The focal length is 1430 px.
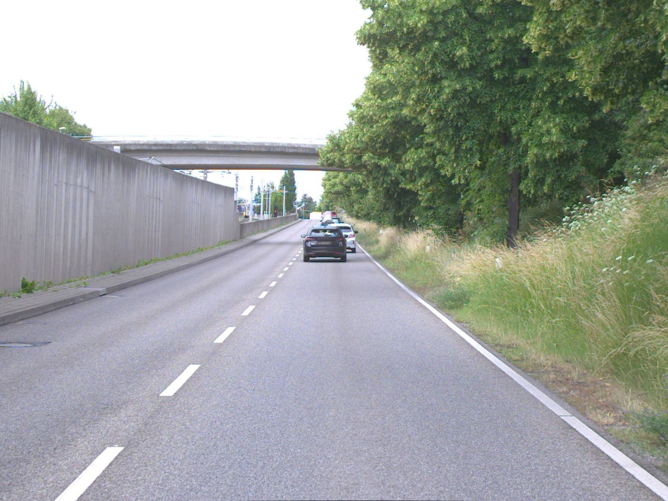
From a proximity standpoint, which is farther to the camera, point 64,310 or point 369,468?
point 64,310

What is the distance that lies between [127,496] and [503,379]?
7176mm

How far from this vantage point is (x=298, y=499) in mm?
8179

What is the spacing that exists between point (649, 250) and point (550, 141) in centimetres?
1279

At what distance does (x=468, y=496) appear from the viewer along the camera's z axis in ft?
27.2

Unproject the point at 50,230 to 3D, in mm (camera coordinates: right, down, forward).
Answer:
(-5792, -410, 29321)

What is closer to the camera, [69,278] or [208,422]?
[208,422]

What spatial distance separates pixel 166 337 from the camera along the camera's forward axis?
19.7 meters

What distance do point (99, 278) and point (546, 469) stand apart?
26157mm

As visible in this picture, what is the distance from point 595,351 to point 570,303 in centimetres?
333

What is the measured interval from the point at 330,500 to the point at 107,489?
135 cm

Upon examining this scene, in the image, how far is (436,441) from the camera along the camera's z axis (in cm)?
1038

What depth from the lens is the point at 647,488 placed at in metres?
8.54

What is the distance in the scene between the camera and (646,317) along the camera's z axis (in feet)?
47.2

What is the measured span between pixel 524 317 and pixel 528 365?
532 centimetres

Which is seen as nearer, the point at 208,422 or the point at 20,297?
the point at 208,422

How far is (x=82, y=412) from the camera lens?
38.7 ft

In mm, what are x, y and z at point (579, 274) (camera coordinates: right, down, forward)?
(3335, 318, 19394)

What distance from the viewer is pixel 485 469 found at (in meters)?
9.26

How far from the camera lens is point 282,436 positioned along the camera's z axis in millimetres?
10586

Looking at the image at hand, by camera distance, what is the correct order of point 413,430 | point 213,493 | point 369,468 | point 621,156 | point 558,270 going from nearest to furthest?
point 213,493
point 369,468
point 413,430
point 558,270
point 621,156

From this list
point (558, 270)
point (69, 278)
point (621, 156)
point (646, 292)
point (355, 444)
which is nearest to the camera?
point (355, 444)

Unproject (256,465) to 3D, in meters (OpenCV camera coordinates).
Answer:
(-0.51, 1.40, 9.38)
